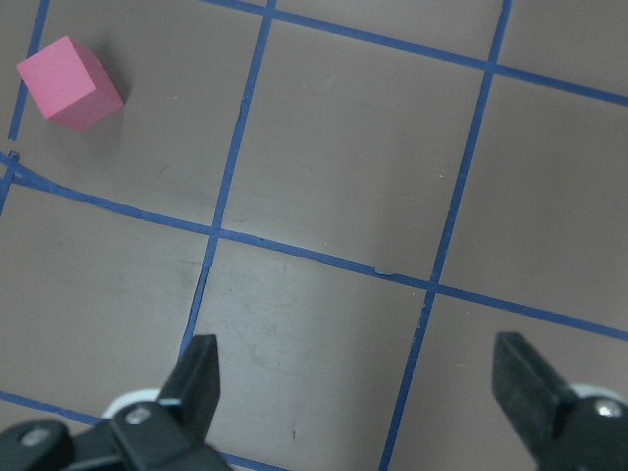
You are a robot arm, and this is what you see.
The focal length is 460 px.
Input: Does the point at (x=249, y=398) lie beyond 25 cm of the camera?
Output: Yes
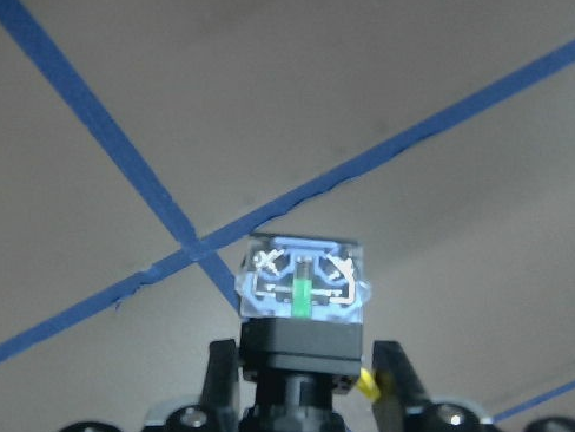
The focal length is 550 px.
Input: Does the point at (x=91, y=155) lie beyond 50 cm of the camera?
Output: No
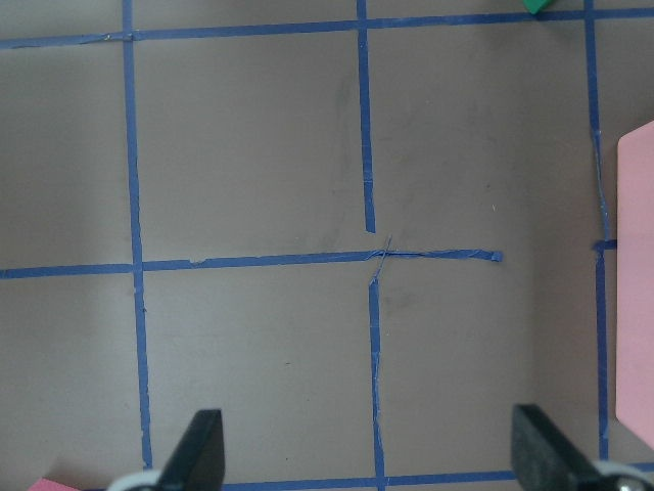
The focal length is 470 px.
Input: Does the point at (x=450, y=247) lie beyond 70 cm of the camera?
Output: No
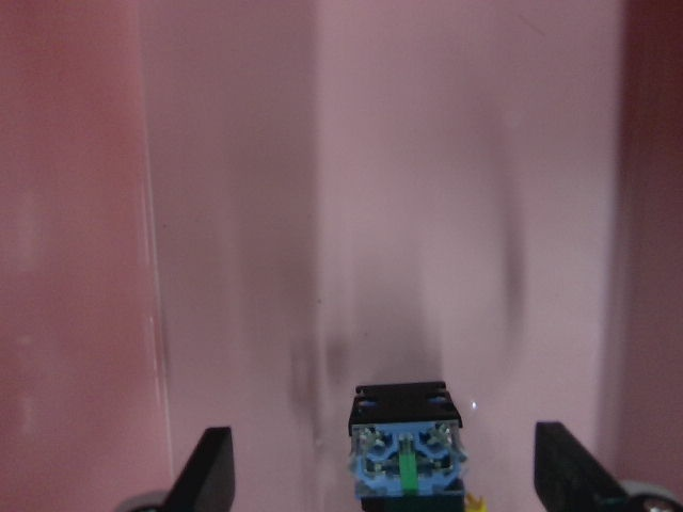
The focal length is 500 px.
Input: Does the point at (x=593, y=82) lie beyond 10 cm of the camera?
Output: Yes
